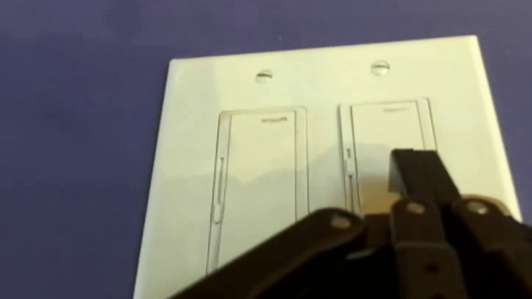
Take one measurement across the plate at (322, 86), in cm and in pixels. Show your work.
Physical span: about 13.3 cm
Edge pixels: (150, 190), (492, 98)
Span in the image = sqrt((492 - 150)^2 + (190 - 98)^2) = 354 px
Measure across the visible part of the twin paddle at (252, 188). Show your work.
Physical span: about 3.4 cm
Edge pixels: (213, 187), (307, 190)
Span in the image = sqrt((307 - 213)^2 + (190 - 187)^2) = 94 px
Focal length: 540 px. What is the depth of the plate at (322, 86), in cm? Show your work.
Depth = focal length * physical span / span in the image = 540 * 13.3 / 354 = 20.3 cm
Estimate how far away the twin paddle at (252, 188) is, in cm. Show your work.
Depth = focal length * physical span / span in the image = 540 * 3.4 / 94 = 19.5 cm
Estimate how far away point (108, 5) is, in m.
0.242
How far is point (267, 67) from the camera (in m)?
0.219
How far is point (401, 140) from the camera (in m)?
0.198
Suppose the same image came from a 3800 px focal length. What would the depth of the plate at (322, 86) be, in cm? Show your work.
Depth = focal length * physical span / span in the image = 3800 * 13.3 / 354 = 142.8 cm
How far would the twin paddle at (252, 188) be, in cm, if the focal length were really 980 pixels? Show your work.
Depth = focal length * physical span / span in the image = 980 * 3.4 / 94 = 35.4 cm
